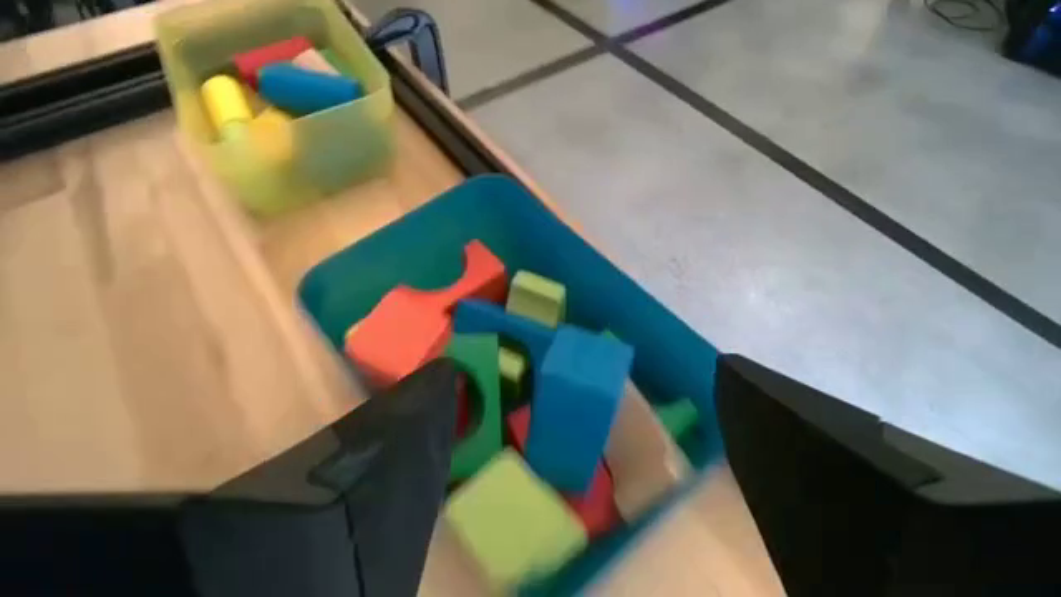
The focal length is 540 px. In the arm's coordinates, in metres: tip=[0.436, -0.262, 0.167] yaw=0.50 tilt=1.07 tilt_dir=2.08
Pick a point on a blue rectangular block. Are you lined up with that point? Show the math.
Blue rectangular block: at (581, 380)
Going straight down, the gripper lands at: (572, 525)
Error right in the picture ~ 0.005 m
Error up in the picture ~ 0.043 m
Picture right, in the arm's axes = (cos(yaw), sin(yaw)) = (cos(0.50), sin(0.50)) = (0.878, 0.479)
Picture up, in the arm's axes = (-sin(yaw), cos(yaw)) = (-0.479, 0.878)
Move = error right * picture right + error up * picture up = 0.005 * (0.878, 0.479) + 0.043 * (-0.479, 0.878) = (-0.016, 0.040) m
Target = tip + move = (0.436, -0.262) + (-0.016, 0.040) = (0.420, -0.222) m
Length of the move = sqrt((-0.016)**2 + 0.040**2) = 0.043 m
Lined up (within 0.02 m)? 0.043 >= 0.02, so no
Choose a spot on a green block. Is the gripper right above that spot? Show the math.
Green block: at (518, 528)
Going straight down, the gripper lands at: (572, 525)
Error right in the picture ~ -0.016 m
Error up in the picture ~ 0.000 m
Picture right, in the arm's axes = (cos(yaw), sin(yaw)) = (cos(0.50), sin(0.50)) = (0.878, 0.479)
Picture up, in the arm's axes = (-sin(yaw), cos(yaw)) = (-0.479, 0.878)
Move = error right * picture right + error up * picture up = -0.016 * (0.878, 0.479) + 0.000 * (-0.479, 0.878) = (-0.014, -0.008) m
Target = tip + move = (0.436, -0.262) + (-0.014, -0.008) = (0.422, -0.270) m
Length of the move = sqrt((-0.014)**2 + (-0.008)**2) = 0.016 m
Lined up (within 0.02 m)? 0.016 < 0.02, so yes
